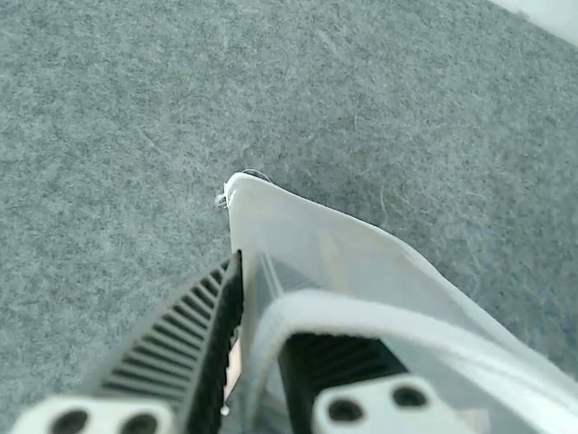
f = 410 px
**Question:** Range to point (340, 169)?
**Answer:** about 12.3 in

**Question:** Is point (220, 39) at a shallower depth than point (479, 101)? (Y/N)
**Answer:** Y

**Question:** Where along the depth axis is point (546, 176), counting from the camera?
**Answer:** about 14.2 in

**Question:** Is point (420, 118) nearer than 26 in to the camera or not? (Y/N)
**Answer:** Y

**Question:** Need to know the nearer one: point (412, 36) or point (124, 170).
**Answer:** point (124, 170)

**Question:** What's the 3D distance point (220, 39) to point (340, 169)?
**Answer:** about 5.3 in

